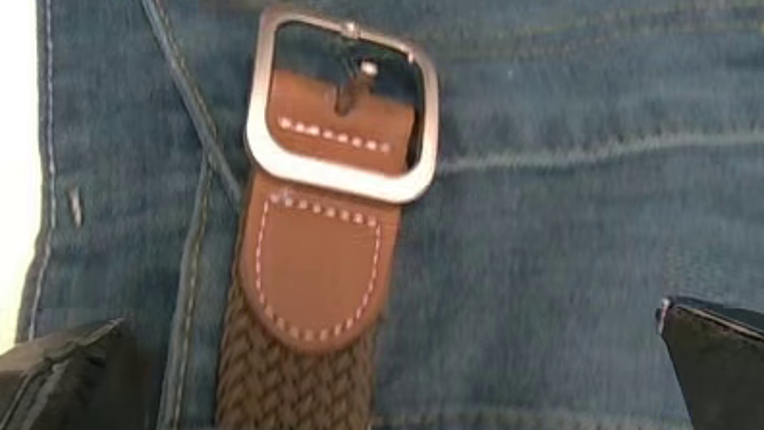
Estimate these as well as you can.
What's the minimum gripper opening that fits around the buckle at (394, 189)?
About 35 mm
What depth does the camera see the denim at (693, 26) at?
About 184 mm
